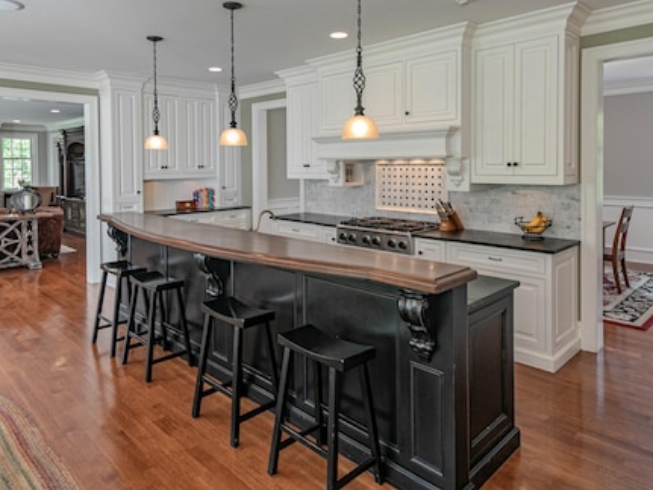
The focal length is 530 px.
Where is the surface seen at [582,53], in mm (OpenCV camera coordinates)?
(1932, -1446, 4115)

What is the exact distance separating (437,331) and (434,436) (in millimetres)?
467

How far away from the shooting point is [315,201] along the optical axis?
630 cm

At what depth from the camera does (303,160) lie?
5.95 m

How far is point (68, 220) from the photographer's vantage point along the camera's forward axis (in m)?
12.1

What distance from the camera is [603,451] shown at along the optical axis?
9.13 feet

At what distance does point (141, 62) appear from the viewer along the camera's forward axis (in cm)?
560

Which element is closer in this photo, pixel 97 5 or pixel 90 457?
pixel 90 457

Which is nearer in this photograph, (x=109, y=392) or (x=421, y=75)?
(x=109, y=392)

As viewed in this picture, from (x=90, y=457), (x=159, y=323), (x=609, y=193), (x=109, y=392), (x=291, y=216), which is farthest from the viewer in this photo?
(x=609, y=193)

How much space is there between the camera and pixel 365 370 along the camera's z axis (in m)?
2.36

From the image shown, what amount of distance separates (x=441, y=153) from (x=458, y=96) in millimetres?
478

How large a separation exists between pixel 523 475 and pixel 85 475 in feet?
6.81

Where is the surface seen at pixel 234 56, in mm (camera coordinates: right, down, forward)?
(-935, -1894, 5300)

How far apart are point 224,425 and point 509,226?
9.71 ft

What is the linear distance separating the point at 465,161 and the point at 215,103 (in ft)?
13.2

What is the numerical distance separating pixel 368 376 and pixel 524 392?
155 centimetres

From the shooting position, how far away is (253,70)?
237 inches

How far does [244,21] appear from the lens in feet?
13.4

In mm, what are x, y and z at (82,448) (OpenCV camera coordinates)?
(-1281, 1065, 2730)

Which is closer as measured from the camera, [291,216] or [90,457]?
[90,457]

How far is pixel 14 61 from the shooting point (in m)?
5.40

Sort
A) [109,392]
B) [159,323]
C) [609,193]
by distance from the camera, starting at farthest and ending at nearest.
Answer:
[609,193], [159,323], [109,392]
